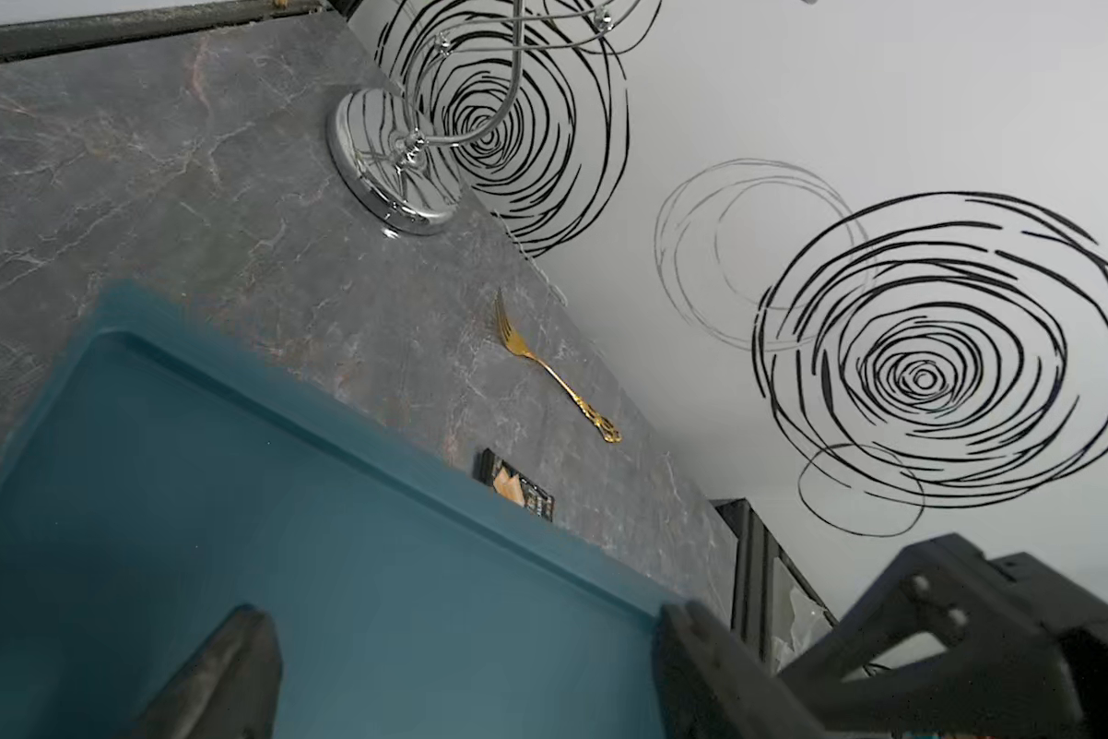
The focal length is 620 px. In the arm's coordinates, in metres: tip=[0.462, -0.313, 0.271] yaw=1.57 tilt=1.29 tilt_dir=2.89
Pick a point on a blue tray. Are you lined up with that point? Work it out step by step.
Blue tray: pixel (197, 488)
Where the gripper would land if it went straight down: (334, 673)
Error right in the picture ≈ -0.035 m
Error up in the picture ≈ 0.024 m
Picture right, in the arm's axes = (cos(yaw), sin(yaw)) = (cos(1.57), sin(1.57)) = (0.001, 1.000)
Picture up, in the arm's axes = (-sin(yaw), cos(yaw)) = (-1.000, 0.001)
Move = error right × picture right + error up × picture up = -0.035 × (0.001, 1.000) + 0.024 × (-1.000, 0.001) = (-0.024, -0.035) m
Goal = tip + move = (0.462, -0.313) + (-0.024, -0.035) = (0.438, -0.348) m
Distance to move = √((-0.024)² + (-0.035)²) = 0.042 m
Lined up (within 0.02 m)? 0.042 ≥ 0.02, so no
